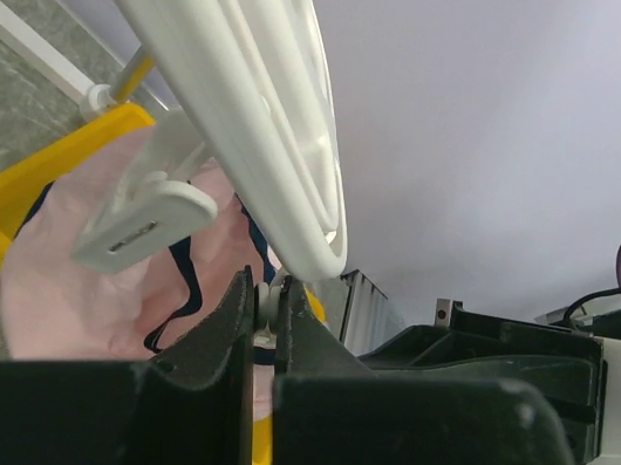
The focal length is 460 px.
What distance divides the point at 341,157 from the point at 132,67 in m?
0.331

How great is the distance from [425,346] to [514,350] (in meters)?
0.049

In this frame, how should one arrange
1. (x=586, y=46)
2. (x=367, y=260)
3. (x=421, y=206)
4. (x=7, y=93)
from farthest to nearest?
1. (x=367, y=260)
2. (x=421, y=206)
3. (x=586, y=46)
4. (x=7, y=93)

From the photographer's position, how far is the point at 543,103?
600 millimetres

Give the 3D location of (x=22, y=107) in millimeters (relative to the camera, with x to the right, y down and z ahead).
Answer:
(-317, -138, 487)

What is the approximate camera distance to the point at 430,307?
883mm

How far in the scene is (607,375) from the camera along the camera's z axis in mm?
233

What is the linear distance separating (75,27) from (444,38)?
1.587ft

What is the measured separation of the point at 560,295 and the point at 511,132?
1.099 ft

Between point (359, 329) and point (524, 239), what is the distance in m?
0.304

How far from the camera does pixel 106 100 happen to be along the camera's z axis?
0.533m

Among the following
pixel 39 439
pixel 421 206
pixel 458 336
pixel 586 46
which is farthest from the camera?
pixel 421 206

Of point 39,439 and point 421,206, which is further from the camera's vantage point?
point 421,206

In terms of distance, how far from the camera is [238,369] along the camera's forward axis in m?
0.074

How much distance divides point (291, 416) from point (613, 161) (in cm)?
73.4

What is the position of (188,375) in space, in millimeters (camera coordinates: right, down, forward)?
(-19, 22, 69)

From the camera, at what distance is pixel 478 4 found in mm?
544

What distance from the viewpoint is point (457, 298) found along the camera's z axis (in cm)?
85.3

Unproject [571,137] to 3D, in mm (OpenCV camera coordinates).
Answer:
(348, -127, 621)

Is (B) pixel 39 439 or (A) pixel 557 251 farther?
(A) pixel 557 251

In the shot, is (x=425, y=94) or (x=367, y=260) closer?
(x=425, y=94)

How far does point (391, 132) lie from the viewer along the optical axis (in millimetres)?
671

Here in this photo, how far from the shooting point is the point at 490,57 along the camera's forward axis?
0.578m
